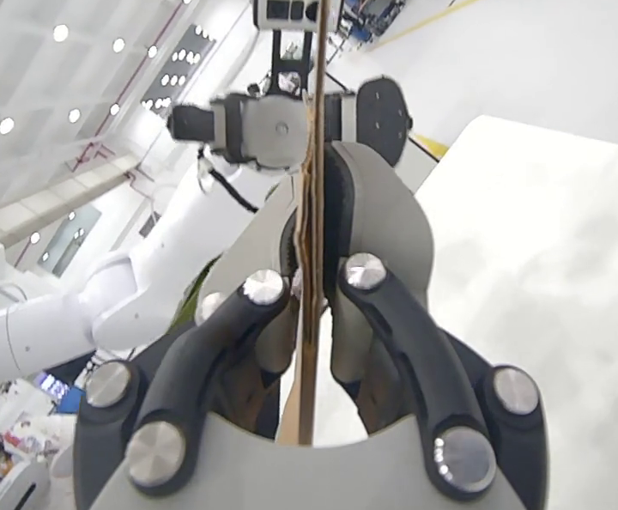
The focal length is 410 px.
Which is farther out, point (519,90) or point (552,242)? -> The farther one is point (519,90).
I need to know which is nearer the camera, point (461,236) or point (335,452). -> Point (335,452) is closer to the camera.
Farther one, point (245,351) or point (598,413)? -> Looks like point (598,413).
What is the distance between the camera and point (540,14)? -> About 189.4 centimeters from the camera.
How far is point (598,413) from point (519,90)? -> About 187.7 centimeters.
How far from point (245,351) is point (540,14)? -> About 255.2 centimeters apart.
